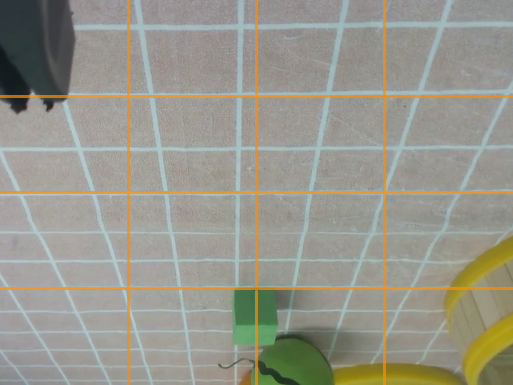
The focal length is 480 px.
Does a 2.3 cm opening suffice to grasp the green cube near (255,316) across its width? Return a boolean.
False
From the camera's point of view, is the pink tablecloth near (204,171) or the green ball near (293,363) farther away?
green ball
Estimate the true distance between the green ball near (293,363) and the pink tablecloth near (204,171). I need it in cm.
22.1
